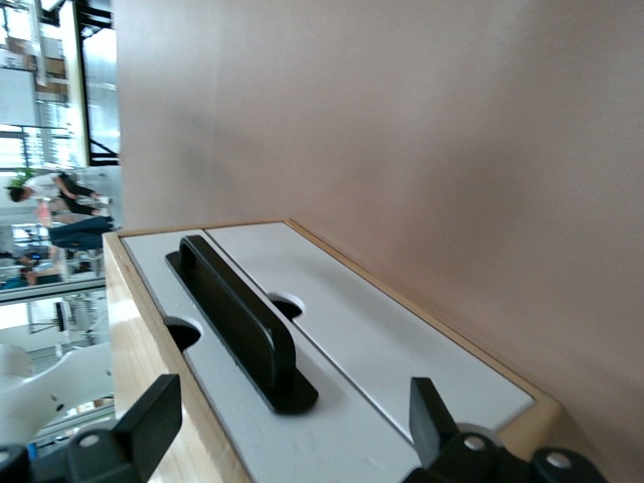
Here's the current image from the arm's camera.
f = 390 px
Q1. The spot at pixel (460, 424) is how far from the camera?
A1. About 13.6 cm.

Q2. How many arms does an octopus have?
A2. An octopus has eight arms.

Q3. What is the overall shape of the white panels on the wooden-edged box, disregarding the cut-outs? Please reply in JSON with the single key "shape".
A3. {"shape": "rectangular"}

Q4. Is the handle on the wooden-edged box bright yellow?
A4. No, the handle is black.

Q5. What's the camera's distance to the handle seen at (235, 323)?
A5. Depth: 25.2 cm.

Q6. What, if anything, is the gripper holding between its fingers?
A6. The gripper is not holding anything between its fingers.

